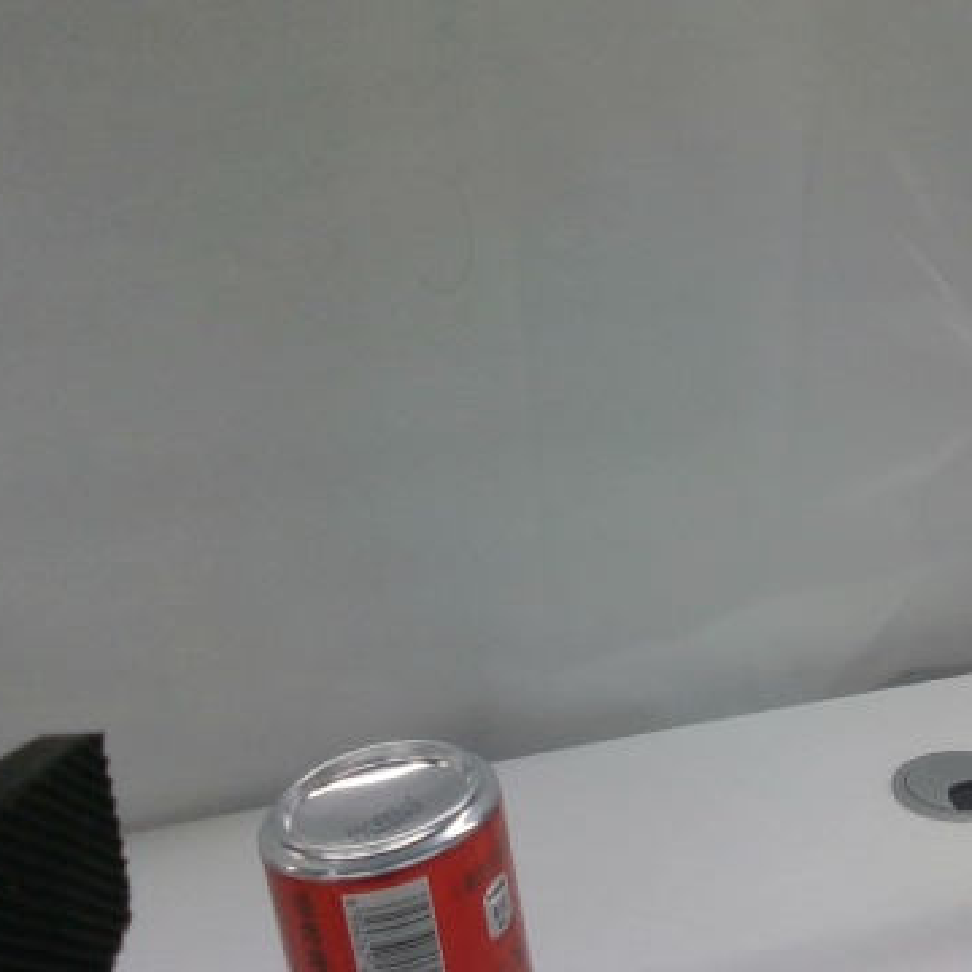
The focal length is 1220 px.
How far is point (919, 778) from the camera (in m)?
0.542
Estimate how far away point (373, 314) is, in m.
0.571
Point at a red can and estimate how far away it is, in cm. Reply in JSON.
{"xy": [398, 865], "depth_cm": 26.4}
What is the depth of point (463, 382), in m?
0.588
